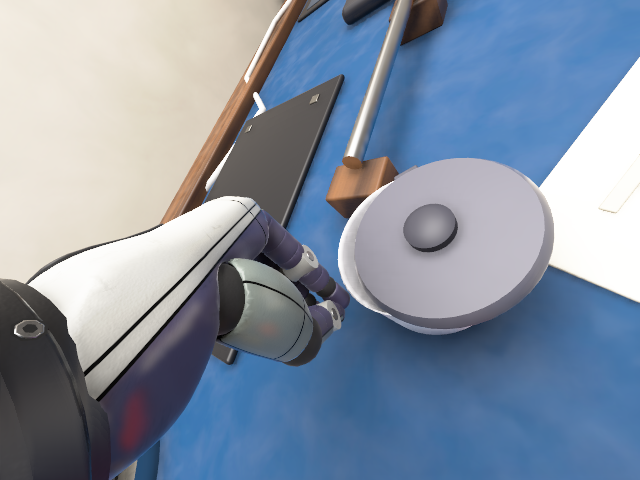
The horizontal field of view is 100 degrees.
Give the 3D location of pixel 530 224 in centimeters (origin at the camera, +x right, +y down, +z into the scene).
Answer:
(9.0, -0.7, 11.5)

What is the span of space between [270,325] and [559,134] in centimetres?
22.9

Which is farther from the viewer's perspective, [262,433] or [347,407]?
[262,433]

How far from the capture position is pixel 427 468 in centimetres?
14.9

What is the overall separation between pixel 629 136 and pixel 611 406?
0.15m

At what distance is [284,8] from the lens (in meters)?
0.86

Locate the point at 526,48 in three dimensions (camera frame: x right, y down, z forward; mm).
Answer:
(179, -166, 233)

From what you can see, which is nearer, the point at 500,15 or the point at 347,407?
the point at 347,407

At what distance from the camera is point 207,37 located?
1.18 metres

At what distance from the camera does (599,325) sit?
133mm

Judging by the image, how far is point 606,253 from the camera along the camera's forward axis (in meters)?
0.14

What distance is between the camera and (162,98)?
105.6cm

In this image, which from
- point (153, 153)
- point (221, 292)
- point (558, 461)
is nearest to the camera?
point (221, 292)

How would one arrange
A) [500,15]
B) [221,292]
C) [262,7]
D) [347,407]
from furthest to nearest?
[262,7] > [500,15] > [347,407] > [221,292]

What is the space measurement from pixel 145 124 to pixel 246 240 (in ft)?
3.91

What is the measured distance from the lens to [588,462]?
11.7 cm

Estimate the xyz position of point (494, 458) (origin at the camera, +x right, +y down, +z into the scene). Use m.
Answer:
(0.087, 0.109, 0.135)

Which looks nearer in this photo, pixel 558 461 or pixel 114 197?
pixel 558 461

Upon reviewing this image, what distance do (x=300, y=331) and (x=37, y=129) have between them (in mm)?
1159

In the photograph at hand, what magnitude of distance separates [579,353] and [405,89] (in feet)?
0.95

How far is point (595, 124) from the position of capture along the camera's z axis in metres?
0.17

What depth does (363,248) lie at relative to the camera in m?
0.16

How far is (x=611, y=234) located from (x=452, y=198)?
3.44 inches
